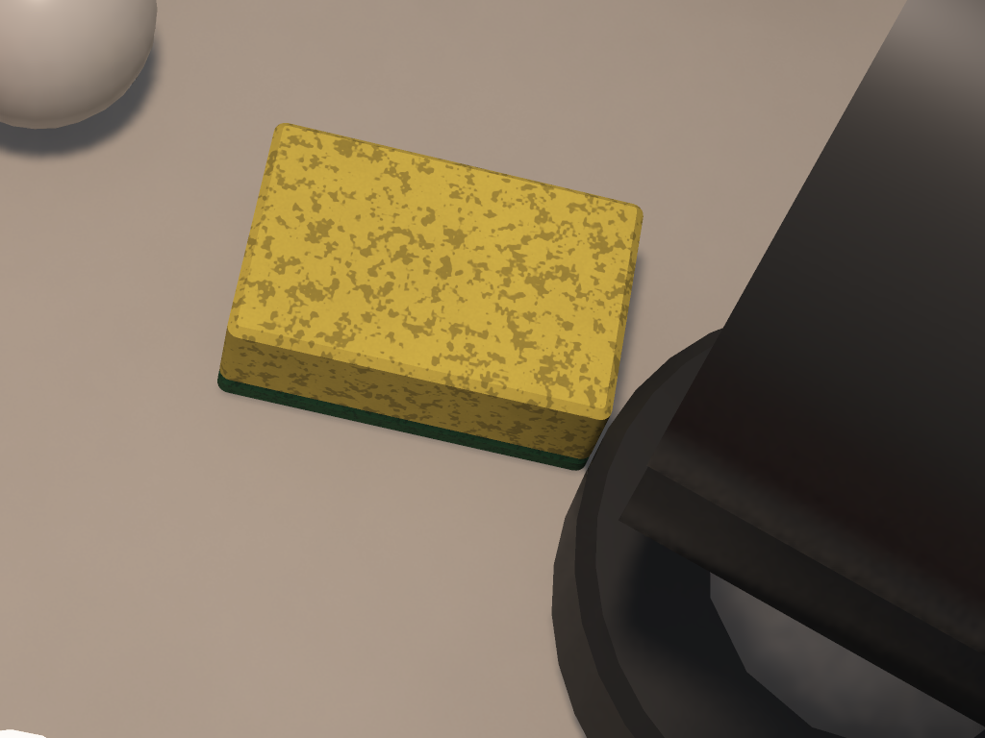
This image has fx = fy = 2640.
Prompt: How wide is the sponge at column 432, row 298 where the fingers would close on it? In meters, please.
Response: 0.090 meters

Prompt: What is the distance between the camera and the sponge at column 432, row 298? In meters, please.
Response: 0.614 meters

